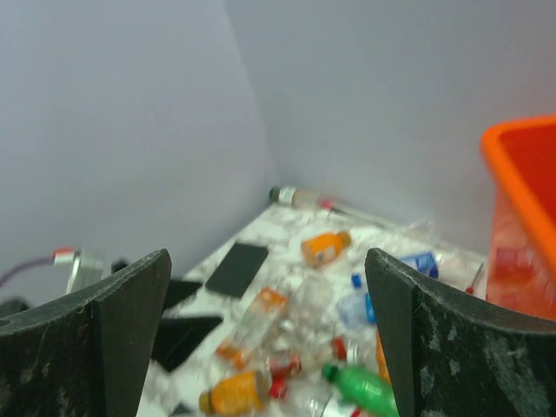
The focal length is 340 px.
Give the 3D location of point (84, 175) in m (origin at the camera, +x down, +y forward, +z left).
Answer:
(-0.074, 0.707, 0.411)

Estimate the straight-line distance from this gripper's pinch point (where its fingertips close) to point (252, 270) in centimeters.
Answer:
69.8

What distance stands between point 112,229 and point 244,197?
386 mm

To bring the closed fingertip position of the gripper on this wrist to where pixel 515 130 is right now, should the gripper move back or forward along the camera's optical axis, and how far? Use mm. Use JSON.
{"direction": "forward", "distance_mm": 254}

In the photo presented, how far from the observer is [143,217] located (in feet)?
2.70

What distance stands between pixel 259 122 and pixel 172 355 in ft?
2.44

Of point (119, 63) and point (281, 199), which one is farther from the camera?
point (281, 199)

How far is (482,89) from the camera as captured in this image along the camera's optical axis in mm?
545

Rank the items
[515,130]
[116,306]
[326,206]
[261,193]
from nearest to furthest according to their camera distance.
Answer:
[116,306]
[515,130]
[326,206]
[261,193]

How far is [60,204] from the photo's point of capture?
0.69m

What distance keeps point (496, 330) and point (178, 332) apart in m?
0.38

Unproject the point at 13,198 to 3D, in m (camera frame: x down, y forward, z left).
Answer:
(-0.024, 0.630, 0.501)

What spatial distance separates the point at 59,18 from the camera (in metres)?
0.61

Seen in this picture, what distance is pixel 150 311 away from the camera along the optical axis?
0.413 feet

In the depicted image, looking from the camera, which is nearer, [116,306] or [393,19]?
[116,306]

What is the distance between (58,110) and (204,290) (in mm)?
498

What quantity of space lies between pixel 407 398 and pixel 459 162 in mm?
640

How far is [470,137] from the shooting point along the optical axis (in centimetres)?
60.4

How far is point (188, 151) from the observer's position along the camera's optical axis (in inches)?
33.86

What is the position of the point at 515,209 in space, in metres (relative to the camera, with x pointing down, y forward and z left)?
(-0.001, 0.308, -0.215)

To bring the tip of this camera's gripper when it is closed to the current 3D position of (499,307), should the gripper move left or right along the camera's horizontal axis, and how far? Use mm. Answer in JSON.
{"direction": "right", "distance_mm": 58}

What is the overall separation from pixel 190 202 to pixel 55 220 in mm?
313

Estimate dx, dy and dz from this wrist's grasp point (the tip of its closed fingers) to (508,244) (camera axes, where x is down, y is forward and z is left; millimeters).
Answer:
(20, 248, -275)

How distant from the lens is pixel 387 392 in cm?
50.9

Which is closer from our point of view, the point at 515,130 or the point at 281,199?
the point at 515,130

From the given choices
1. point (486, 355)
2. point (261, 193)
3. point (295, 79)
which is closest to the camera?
point (486, 355)

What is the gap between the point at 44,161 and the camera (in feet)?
2.13
